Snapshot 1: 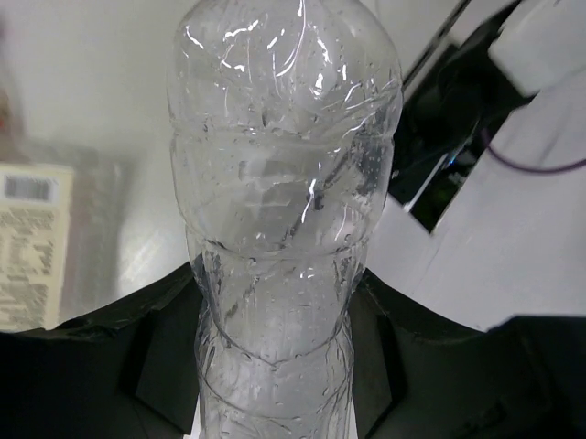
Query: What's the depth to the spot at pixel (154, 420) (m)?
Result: approx. 0.084 meters
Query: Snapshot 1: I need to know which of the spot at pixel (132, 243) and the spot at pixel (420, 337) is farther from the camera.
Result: the spot at pixel (132, 243)
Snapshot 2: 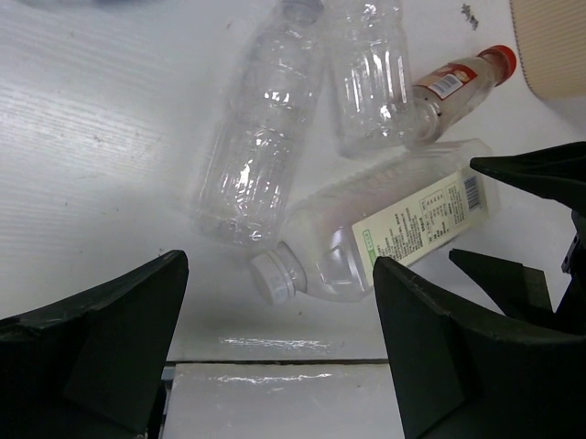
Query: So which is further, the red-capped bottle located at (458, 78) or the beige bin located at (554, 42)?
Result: the beige bin
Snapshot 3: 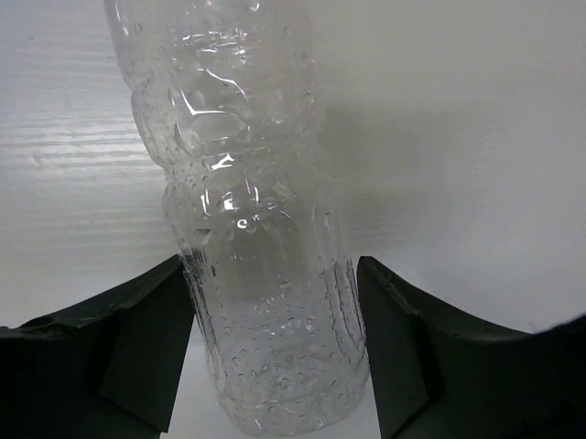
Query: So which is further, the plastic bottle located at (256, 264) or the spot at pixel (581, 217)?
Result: the spot at pixel (581, 217)
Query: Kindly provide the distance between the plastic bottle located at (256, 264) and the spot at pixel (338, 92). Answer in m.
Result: approx. 0.101 meters
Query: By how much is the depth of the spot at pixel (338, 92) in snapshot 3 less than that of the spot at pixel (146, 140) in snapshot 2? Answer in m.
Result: 0.078 meters
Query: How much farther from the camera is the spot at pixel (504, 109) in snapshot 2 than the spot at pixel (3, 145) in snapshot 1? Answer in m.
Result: 0.109 meters
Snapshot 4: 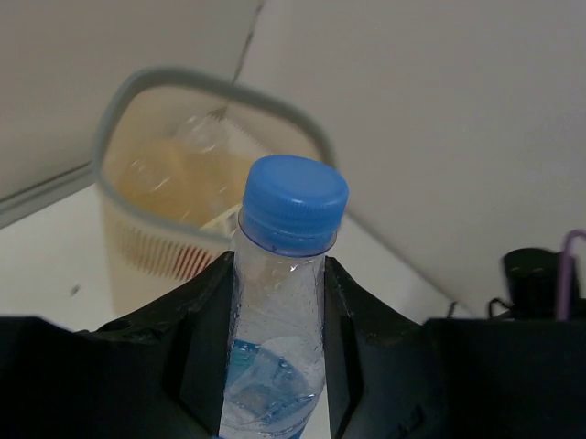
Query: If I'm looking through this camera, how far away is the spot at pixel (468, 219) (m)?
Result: approx. 0.729 meters
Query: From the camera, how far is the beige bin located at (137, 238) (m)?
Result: approx. 0.322 meters
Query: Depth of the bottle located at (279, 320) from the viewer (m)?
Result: approx. 0.134 meters
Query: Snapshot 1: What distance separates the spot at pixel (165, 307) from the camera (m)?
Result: approx. 0.089 meters
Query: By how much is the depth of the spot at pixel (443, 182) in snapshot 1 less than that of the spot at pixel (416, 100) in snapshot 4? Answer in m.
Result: 0.236 meters
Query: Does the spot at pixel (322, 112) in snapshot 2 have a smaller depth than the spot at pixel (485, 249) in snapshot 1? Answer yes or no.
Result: yes
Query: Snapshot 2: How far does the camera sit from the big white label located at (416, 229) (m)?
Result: approx. 0.279 meters
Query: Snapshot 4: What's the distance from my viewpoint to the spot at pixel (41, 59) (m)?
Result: approx. 0.447 meters
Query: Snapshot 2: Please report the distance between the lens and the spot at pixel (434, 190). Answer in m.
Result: approx. 0.284 meters
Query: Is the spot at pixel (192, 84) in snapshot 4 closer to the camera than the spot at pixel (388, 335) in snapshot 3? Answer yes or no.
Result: no
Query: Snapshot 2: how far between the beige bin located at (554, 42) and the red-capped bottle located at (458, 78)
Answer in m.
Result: approx. 0.167 meters
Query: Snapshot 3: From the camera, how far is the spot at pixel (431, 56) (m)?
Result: approx. 0.188 meters
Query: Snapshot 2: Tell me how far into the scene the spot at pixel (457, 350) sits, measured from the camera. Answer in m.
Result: approx. 0.072 meters
